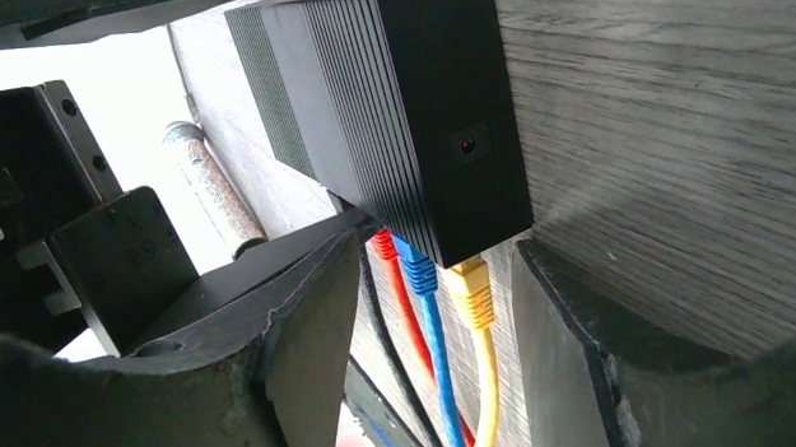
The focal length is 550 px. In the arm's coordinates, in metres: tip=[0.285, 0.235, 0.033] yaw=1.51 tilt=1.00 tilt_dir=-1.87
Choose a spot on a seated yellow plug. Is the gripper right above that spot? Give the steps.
Seated yellow plug: pixel (474, 293)
Where the gripper would land: (492, 215)
Gap right in the image ~ 0.012 m, after correcting for the viewing angle (in raw pixels, the point is left of the landing spot)
Gap up in the image ~ -0.013 m
Image right, in the arm's axes = (cos(yaw), sin(yaw)) = (cos(1.51), sin(1.51)) = (0.061, 0.998)
Image up, in the arm's axes = (-sin(yaw), cos(yaw)) = (-0.998, 0.061)
Move = gap right * image right + gap up * image up = 0.012 * (0.061, 0.998) + (-0.013) * (-0.998, 0.061) = (0.014, 0.011) m
Goal = tip + move = (0.285, 0.235) + (0.014, 0.011) = (0.299, 0.246) m
Length of the move = sqrt(0.014**2 + 0.011**2) = 0.018 m
Lined up (within 0.02 m)? 0.018 < 0.02, so yes
